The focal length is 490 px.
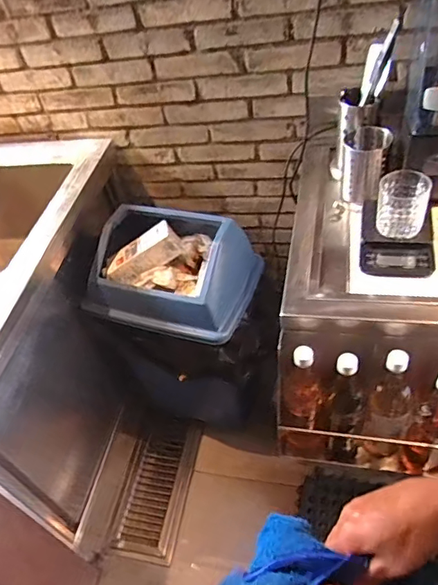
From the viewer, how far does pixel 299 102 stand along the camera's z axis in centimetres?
127.7

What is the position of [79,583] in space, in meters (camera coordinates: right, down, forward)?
(-0.399, 0.831, 1.333)

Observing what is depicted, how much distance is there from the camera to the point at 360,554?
1.453ft

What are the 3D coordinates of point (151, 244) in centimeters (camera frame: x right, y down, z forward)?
(-18.2, -12.9, 132.0)

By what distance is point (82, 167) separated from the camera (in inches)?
52.21

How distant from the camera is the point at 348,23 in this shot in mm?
1134

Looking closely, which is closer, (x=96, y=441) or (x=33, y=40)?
(x=33, y=40)

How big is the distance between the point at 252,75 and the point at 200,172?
325 millimetres

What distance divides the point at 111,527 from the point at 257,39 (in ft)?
4.751

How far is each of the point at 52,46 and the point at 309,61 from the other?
25.99 inches

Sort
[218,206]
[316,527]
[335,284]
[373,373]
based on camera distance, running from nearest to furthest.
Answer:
[373,373], [335,284], [316,527], [218,206]

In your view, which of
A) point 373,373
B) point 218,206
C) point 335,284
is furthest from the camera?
point 218,206

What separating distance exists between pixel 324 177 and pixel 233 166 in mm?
385

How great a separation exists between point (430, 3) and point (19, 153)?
1.160 meters

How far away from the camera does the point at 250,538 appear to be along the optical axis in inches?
57.80

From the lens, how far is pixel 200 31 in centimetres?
119.6

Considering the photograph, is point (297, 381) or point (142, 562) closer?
point (297, 381)

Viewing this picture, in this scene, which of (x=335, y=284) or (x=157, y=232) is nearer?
(x=335, y=284)

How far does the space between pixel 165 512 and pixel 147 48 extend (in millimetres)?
1362

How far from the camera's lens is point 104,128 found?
1.439 m

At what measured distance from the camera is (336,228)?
1.088m

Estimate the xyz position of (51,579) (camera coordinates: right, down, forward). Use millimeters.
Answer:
(-454, 778, 1262)

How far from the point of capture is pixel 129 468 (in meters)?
1.608
